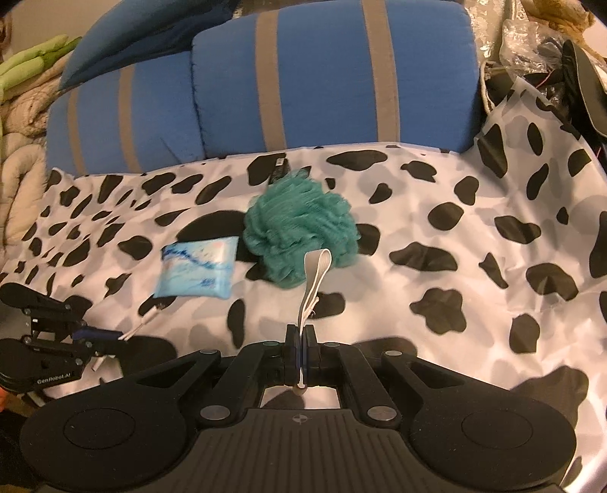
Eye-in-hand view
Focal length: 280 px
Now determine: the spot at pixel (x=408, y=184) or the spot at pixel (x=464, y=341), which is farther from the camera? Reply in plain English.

It would be the spot at pixel (x=408, y=184).

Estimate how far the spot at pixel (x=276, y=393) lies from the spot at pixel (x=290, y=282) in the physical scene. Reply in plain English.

Roughly 4.9 inches in a straight line.

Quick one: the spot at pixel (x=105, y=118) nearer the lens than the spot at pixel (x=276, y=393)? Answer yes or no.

No.

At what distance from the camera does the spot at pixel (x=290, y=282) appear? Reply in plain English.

The spot at pixel (x=290, y=282) sits about 12.4 inches away.

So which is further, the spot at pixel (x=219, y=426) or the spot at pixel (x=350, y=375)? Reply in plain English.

The spot at pixel (x=350, y=375), it's more distant.

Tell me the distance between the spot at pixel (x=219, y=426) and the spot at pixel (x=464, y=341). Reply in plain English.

Somewhere around 10.1 inches.

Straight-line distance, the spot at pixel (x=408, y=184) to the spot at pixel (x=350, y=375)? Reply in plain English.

15.0 inches

